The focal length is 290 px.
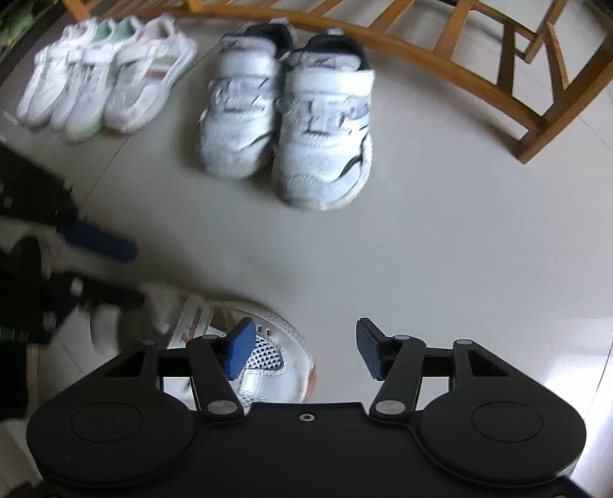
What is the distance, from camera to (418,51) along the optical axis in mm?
189

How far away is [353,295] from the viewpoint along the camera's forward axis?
210mm

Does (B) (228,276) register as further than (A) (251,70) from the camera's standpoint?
Yes

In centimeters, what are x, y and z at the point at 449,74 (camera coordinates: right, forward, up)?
(12.2, 19.0, 16.0)

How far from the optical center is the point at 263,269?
219 mm

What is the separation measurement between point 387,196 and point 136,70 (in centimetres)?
27.6

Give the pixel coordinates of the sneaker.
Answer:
(268, 345)

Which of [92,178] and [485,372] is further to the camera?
[92,178]

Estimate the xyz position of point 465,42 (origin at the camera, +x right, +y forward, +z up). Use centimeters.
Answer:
(20.2, 25.2, 28.0)

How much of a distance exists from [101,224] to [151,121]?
0.416 feet

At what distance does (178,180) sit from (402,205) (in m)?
0.201

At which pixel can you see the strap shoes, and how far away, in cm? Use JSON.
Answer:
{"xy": [287, 126], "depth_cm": 18.0}

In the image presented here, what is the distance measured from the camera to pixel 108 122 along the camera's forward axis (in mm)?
221

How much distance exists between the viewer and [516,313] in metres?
0.193

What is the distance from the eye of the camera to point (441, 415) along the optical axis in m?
0.050

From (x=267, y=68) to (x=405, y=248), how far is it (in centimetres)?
16.8

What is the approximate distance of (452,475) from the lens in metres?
0.033

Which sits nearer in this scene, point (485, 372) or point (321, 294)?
point (485, 372)

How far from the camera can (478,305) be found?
199mm
